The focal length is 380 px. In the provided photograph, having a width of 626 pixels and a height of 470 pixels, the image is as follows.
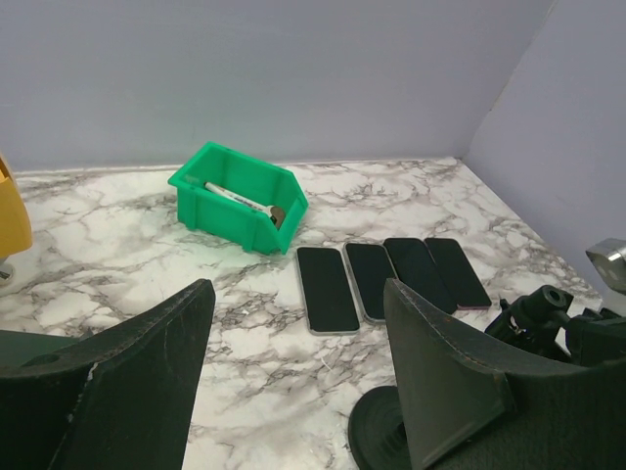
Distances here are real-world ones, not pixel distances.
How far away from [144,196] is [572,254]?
2.665ft

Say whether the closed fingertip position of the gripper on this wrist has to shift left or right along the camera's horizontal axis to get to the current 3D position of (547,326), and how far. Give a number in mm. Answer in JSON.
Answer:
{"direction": "right", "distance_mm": 157}

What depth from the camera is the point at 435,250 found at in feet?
2.159

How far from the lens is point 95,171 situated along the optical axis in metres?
0.602

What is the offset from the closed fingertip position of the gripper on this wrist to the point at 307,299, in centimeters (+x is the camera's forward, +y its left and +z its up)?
(37.0, 0.5, -6.1)

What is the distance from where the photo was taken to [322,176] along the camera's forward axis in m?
0.749

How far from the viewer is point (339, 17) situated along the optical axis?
596 mm

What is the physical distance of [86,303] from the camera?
444 mm

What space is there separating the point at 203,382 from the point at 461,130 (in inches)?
31.36

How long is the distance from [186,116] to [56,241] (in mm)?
268

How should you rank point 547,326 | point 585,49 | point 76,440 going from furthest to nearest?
1. point 585,49
2. point 547,326
3. point 76,440

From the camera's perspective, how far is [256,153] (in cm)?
72.1

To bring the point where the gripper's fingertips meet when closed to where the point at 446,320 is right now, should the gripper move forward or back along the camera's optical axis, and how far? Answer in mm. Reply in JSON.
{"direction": "back", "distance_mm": 48}

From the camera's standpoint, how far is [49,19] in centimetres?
45.9

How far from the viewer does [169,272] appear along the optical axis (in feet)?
1.652

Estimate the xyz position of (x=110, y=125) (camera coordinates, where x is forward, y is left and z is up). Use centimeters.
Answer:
(57.7, 31.3, 17.3)

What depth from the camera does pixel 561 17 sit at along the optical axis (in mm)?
735

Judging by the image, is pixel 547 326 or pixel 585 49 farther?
pixel 585 49

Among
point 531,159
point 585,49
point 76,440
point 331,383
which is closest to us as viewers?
point 76,440

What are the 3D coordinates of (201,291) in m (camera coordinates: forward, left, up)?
(0.132, 0.040, -0.018)

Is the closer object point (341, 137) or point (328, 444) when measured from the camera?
point (328, 444)

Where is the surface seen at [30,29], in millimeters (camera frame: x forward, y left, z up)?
(459, 345, 253)

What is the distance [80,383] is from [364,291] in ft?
1.636

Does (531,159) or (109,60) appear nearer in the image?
(109,60)

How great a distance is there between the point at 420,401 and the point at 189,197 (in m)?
0.478

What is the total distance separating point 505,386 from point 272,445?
0.385 metres

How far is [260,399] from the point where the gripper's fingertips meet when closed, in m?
0.314
